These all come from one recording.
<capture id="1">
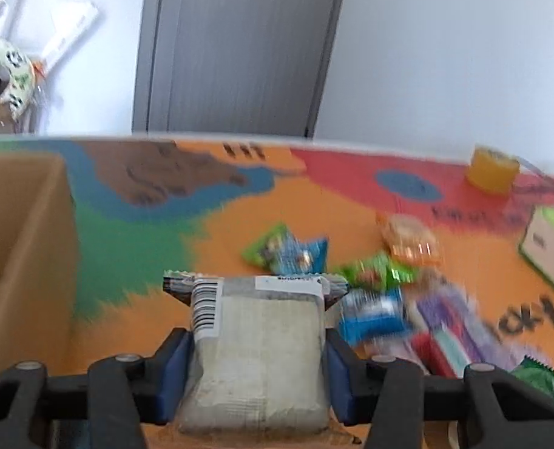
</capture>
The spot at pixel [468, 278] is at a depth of 408 mm.
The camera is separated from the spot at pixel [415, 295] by 332 mm.
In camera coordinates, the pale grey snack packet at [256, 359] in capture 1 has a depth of 119 mm.
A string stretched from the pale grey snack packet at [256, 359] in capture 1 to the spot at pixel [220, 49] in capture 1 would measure 1923 mm.
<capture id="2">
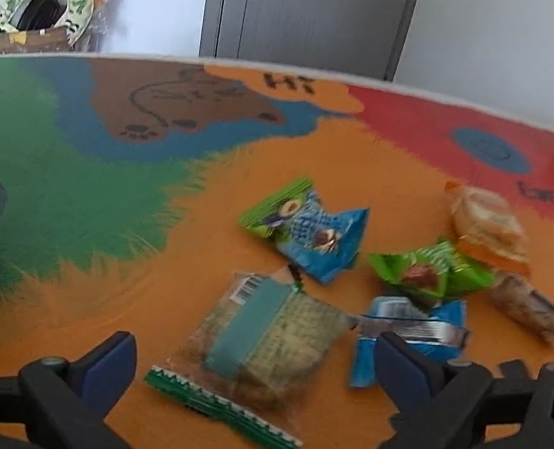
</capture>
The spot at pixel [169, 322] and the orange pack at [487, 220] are 183 mm apart.
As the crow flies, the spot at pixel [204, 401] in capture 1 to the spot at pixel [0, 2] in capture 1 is 1853 mm.
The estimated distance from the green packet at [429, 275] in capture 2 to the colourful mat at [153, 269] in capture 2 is 138 mm.
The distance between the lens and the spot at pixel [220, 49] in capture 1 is 1852 mm.
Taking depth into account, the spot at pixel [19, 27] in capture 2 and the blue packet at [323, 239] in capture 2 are 1583 mm apart.
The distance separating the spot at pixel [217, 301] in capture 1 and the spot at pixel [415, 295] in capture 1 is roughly 234 mm.
